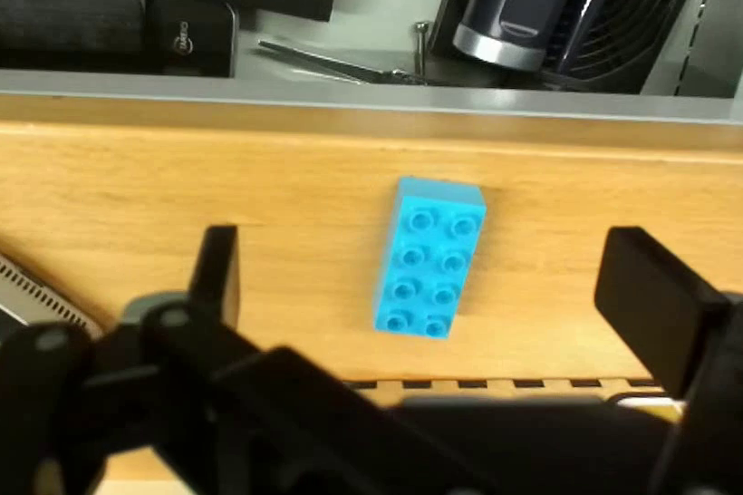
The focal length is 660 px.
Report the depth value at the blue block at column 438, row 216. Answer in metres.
About 0.250 m from the camera.
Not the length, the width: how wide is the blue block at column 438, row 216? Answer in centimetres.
Close to 3.3 cm.
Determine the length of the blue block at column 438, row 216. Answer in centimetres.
My estimate is 6.6 cm.
